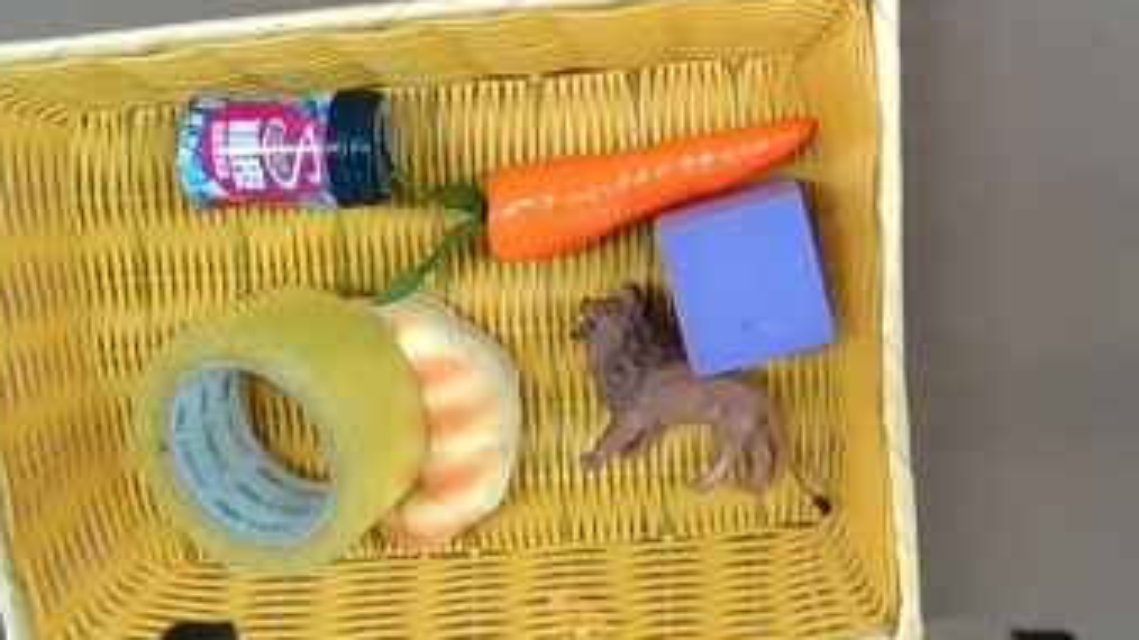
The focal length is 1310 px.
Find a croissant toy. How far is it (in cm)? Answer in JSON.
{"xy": [456, 419], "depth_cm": 54.9}
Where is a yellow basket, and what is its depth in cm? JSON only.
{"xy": [867, 318], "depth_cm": 52.2}
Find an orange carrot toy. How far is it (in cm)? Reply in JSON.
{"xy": [641, 183], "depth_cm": 53.7}
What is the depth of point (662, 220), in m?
0.536
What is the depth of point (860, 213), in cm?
51.7
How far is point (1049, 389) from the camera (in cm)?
58.4
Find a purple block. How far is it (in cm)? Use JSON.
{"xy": [746, 277], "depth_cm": 51.5}
